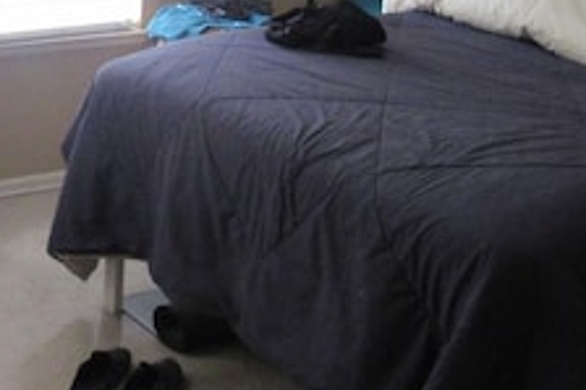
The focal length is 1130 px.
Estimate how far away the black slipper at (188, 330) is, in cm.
293.0
